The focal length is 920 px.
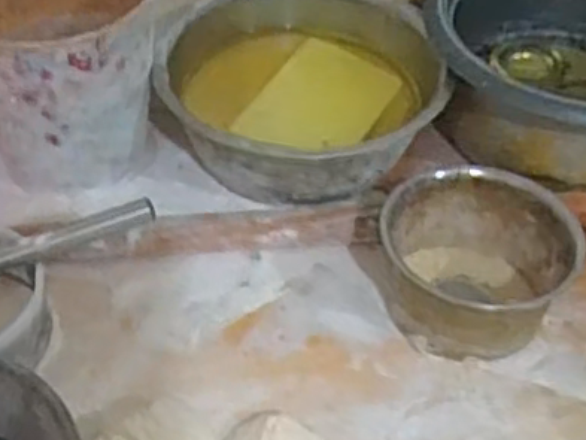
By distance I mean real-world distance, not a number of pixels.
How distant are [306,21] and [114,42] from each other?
0.690 ft

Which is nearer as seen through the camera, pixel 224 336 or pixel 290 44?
pixel 224 336

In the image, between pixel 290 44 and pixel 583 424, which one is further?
pixel 290 44

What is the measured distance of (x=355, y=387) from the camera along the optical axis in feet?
2.181

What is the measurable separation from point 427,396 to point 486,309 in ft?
0.248

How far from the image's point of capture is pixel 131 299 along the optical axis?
2.306ft

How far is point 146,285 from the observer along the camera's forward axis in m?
0.713

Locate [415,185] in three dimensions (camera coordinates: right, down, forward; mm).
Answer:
(89, -25, 698)

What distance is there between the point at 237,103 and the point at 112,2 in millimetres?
138

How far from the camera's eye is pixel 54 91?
2.206 feet

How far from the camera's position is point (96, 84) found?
682 mm

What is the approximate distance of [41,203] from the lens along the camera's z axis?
2.527 ft

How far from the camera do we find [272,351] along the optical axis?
2.226ft

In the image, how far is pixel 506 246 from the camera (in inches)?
29.06

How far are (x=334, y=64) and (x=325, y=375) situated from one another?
0.289 meters

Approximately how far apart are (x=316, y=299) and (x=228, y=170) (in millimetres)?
125

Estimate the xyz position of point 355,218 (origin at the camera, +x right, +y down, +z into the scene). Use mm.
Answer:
(48, -1, 739)

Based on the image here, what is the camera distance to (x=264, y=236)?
2.399ft

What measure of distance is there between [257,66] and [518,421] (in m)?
0.360

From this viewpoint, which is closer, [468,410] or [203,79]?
[468,410]

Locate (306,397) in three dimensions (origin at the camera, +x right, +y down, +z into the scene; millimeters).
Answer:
(9, 126, 655)
